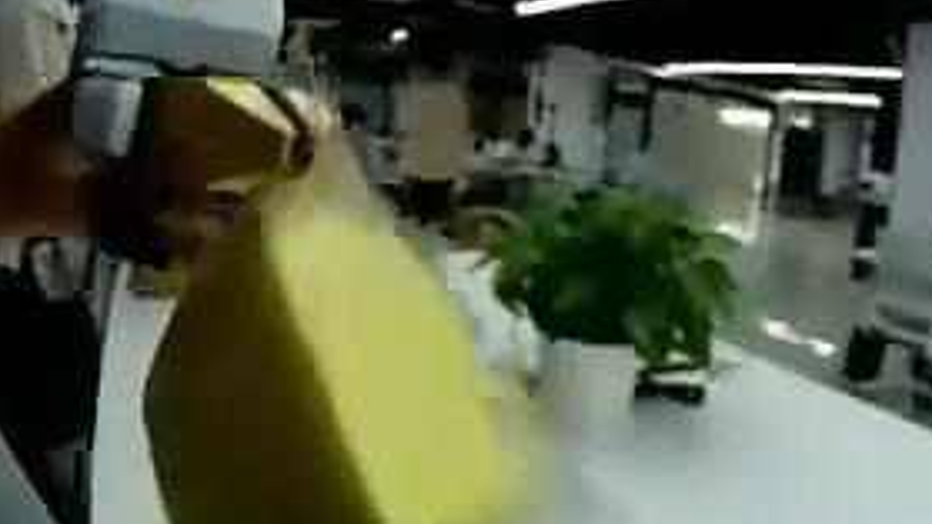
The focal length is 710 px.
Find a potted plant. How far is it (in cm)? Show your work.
Position in the image: (619, 275)
Edge pixels: (537, 326), (725, 240)
Size in the image = √((725 − 537)² + (326 − 240)²) = 207 px
Physical size ≈ 28.3 cm
Depth = focal length × physical size / size in the image = 710 × 28.3 / 207 = 97.1 cm
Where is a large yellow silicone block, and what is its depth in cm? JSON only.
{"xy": [345, 482], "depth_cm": 10.3}
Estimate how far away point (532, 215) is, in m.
0.969
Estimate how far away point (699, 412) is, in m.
1.040
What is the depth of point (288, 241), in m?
0.131
